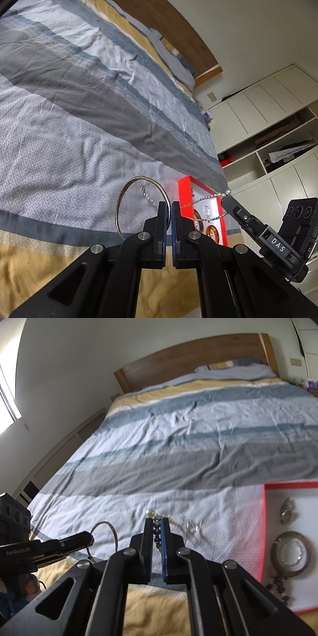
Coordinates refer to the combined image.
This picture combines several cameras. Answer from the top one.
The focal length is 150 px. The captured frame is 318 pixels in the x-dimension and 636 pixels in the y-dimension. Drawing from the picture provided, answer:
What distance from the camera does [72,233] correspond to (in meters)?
0.145

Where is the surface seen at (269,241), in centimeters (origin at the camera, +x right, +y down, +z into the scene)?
(11.6, 8.6, 10.9)

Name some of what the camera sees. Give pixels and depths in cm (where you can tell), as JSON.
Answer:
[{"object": "bed cover", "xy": [55, 127], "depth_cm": 18.9}, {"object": "thin silver bangle", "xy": [127, 193]}, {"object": "chain", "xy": [205, 198]}]

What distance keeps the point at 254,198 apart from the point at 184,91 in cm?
123.0

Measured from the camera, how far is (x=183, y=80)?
4.435ft

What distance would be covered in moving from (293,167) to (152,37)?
1.806 metres

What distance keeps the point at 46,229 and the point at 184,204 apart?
0.306m

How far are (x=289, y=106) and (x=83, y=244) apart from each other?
2.135m

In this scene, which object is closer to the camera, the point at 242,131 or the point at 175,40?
the point at 175,40

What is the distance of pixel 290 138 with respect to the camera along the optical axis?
1.251 metres

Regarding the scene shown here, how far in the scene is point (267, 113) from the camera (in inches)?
56.88

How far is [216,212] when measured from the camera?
48.5 centimetres

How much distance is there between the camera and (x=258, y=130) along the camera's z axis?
1.464 meters

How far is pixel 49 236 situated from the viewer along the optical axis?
121 millimetres

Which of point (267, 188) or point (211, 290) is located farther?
point (267, 188)

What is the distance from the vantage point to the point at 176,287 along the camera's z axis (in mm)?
211

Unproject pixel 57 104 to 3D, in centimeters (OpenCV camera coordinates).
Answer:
(-17.5, -9.6, 20.3)

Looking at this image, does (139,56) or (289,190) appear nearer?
(139,56)
